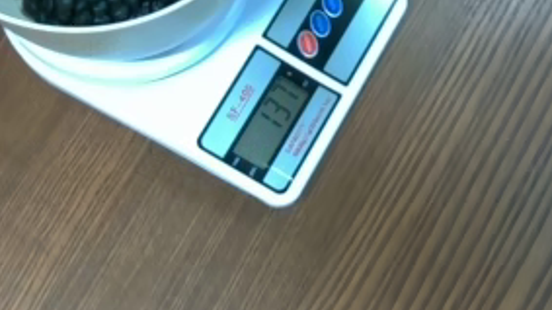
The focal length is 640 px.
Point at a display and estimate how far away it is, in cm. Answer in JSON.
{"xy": [283, 98], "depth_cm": 34.7}
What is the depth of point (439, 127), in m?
0.37
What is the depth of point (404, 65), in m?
0.38
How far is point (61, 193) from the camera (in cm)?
35.1
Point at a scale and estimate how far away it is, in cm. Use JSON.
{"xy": [240, 98], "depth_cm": 34.3}
